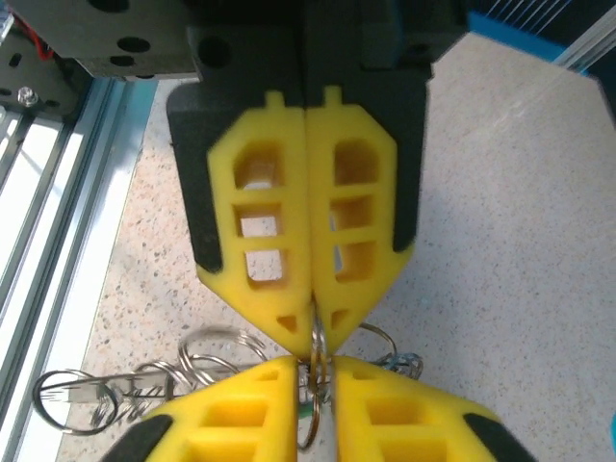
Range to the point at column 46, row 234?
around 11.1 inches
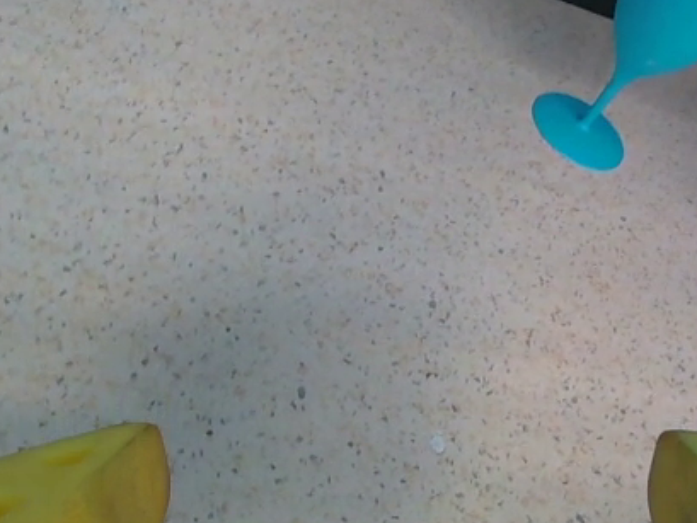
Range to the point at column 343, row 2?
around 17.9 inches
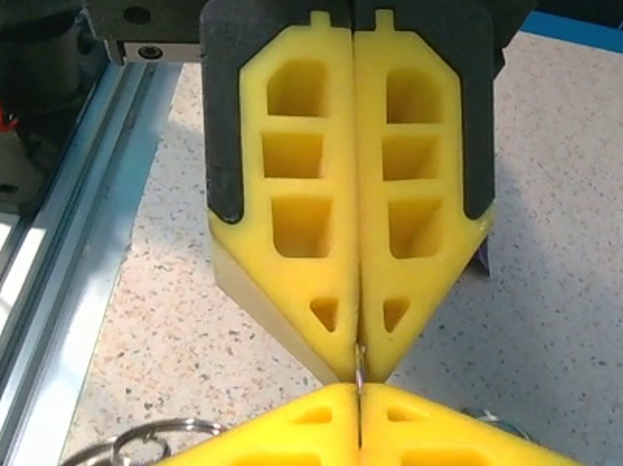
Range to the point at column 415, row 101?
around 4.5 inches
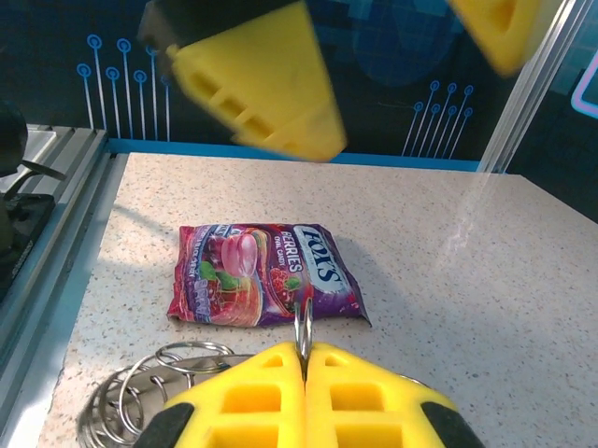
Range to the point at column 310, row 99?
around 4.9 inches
